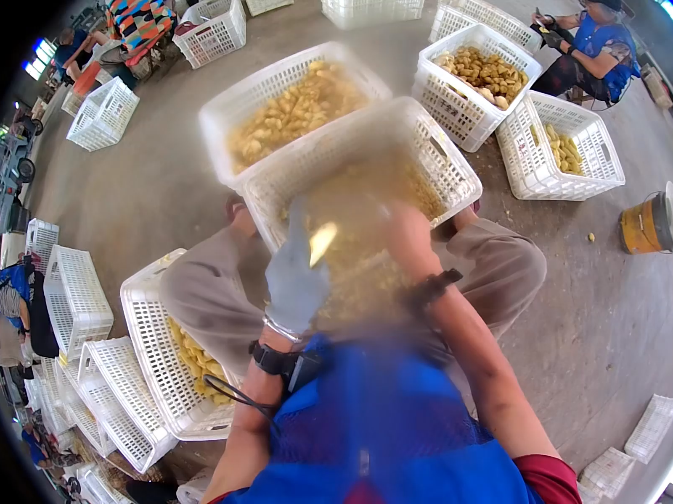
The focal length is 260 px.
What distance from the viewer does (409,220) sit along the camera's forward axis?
0.38m

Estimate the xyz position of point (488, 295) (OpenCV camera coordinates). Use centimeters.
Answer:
(26.1, 7.5, 38.9)

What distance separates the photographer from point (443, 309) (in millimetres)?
359

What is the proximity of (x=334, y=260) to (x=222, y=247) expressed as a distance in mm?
368

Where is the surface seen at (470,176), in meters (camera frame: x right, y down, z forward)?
(0.331, -0.193, 0.567)

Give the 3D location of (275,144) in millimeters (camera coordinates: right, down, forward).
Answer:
(-205, -343, 767)

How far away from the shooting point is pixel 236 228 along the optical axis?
0.72 metres

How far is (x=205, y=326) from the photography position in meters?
0.43

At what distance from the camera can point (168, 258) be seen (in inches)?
23.24

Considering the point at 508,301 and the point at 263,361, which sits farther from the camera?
the point at 508,301

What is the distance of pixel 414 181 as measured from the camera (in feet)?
2.78

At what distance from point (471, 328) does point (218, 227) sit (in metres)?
0.87

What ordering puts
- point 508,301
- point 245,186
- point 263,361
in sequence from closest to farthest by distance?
point 263,361 < point 508,301 < point 245,186

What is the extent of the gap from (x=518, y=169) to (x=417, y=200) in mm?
432

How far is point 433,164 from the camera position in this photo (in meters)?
0.70

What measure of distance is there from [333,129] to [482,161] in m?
0.64

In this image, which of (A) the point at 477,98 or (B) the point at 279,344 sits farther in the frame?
(A) the point at 477,98

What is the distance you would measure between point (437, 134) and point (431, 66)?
30.1 centimetres

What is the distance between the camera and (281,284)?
325 millimetres

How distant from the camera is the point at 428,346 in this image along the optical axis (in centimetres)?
40.4

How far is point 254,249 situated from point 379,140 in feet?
1.64

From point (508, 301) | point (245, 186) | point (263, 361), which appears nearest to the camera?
point (263, 361)

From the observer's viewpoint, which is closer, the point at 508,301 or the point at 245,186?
the point at 508,301
